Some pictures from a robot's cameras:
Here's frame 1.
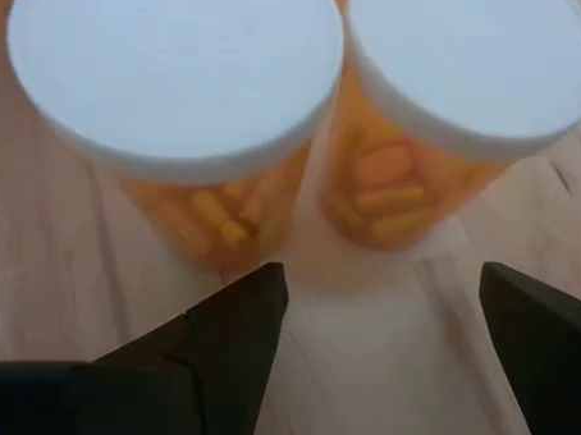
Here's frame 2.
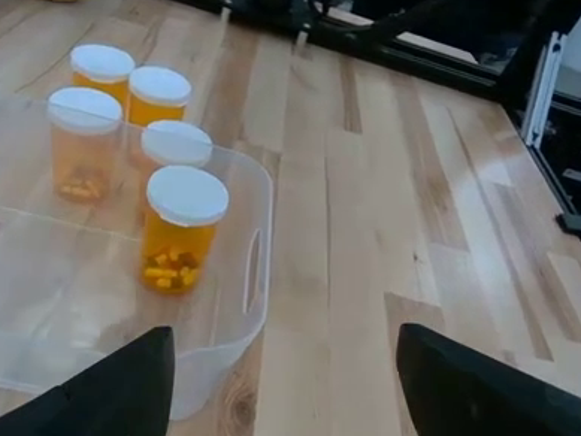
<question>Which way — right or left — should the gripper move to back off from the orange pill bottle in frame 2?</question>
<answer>Right.</answer>
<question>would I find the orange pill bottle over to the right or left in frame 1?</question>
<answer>Right.</answer>
